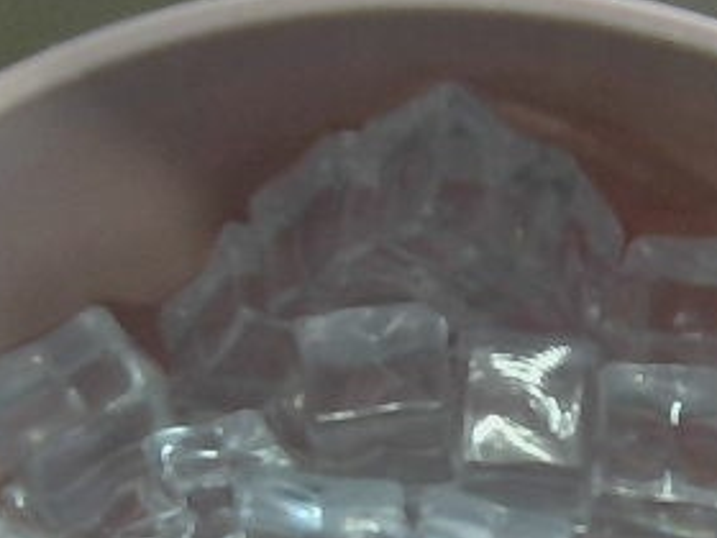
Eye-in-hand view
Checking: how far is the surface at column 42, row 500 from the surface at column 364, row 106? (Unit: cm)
8.0cm
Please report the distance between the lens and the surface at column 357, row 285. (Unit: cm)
17.0cm
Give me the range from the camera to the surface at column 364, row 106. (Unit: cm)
15.5cm
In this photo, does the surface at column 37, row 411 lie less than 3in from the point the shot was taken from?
nope
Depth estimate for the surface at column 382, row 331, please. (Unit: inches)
6.7in
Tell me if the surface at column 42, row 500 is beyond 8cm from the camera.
yep
